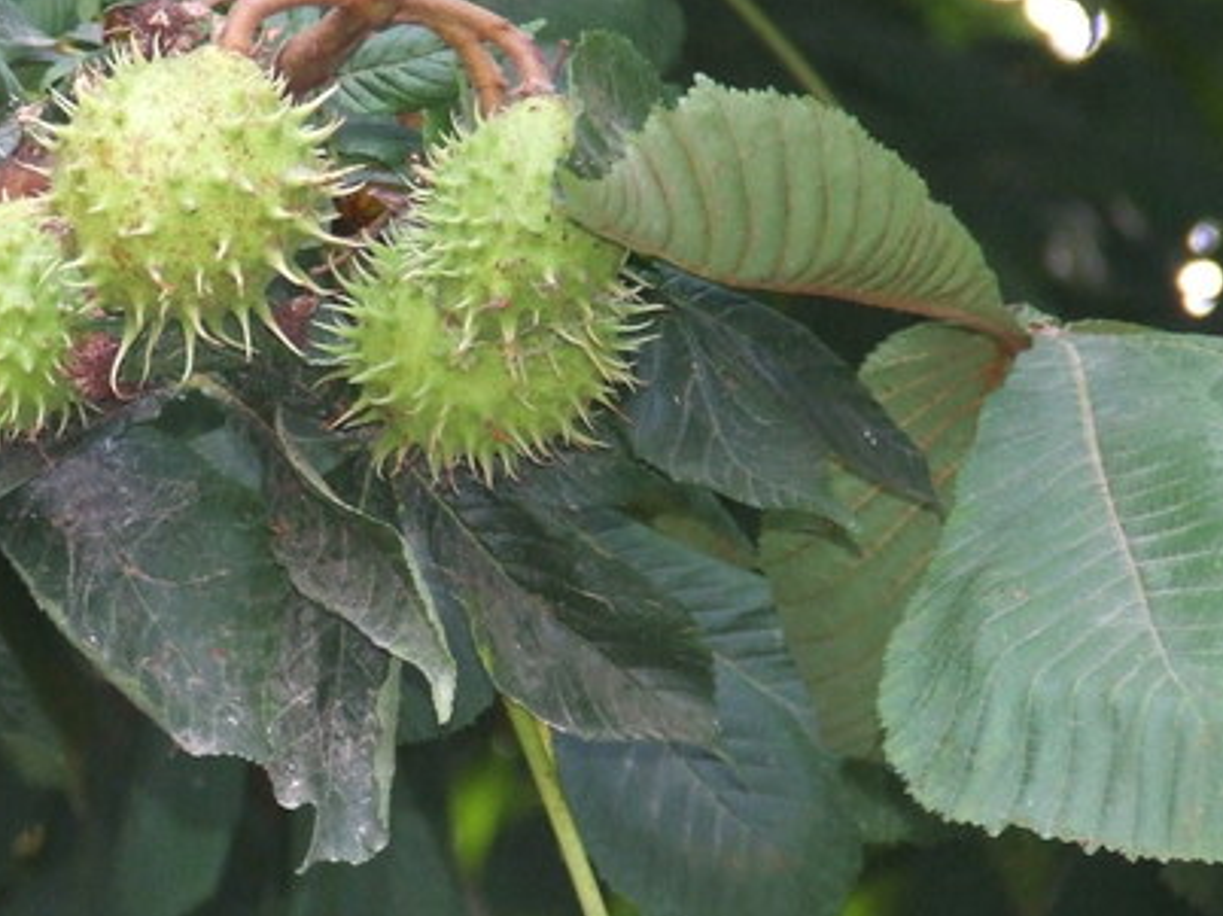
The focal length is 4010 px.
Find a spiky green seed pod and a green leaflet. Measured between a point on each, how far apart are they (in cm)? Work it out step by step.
Spiky green seed pod: at (488, 308), depth ≈ 70.3 cm
Green leaflet: at (789, 208), depth ≈ 70.2 cm
Offset in the image plane ≈ 5.5 cm
Depth offset = 70.3 - 70.2 = 0.1 cm
Distance = √(offset in the image plane² + depth offset²) = √(5.5² + 0.1²) = 5.5 cm
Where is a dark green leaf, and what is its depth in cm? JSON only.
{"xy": [208, 625], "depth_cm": 73.1}
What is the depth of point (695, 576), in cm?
84.0
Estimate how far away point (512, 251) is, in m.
0.70
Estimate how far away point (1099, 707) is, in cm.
66.8
